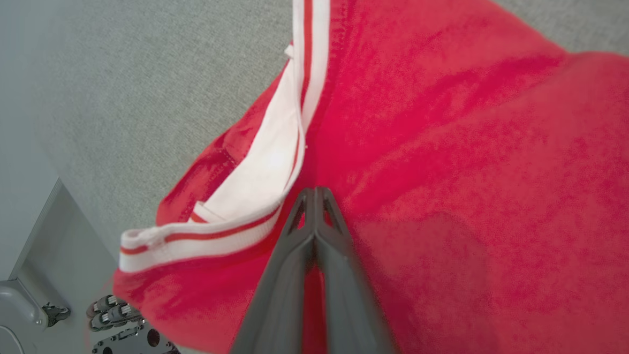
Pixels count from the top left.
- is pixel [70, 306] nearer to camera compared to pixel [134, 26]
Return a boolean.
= false
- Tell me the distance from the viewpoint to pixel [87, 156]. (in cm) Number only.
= 20
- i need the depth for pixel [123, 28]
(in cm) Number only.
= 21
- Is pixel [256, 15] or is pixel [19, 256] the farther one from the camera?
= pixel [19, 256]
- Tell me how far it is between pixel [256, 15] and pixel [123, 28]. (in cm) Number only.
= 13
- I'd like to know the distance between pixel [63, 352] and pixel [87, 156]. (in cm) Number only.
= 79
